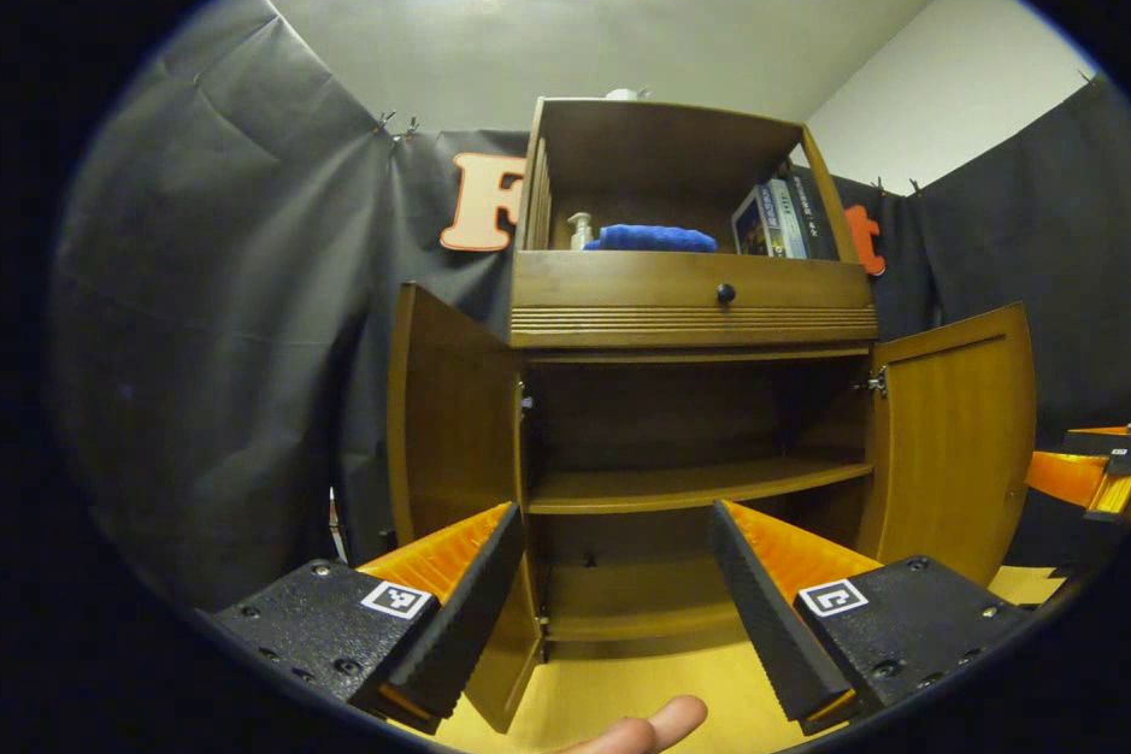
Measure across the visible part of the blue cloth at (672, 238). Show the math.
Physical size ≈ 17.5 cm
Opposite edges: (599, 236), (715, 240)
Size in the image = √((715 - 599)² + (240 - 236)²) = 116 px
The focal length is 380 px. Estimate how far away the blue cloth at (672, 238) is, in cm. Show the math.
Depth = focal length · physical size / size in the image = 380 · 17.5 / 116 = 57.3 cm
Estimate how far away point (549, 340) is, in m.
0.46
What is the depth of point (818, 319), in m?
0.50
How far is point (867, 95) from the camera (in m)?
1.35
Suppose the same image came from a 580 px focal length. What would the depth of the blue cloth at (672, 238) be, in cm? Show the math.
Depth = focal length · physical size / size in the image = 580 · 17.5 / 116 = 87.5 cm
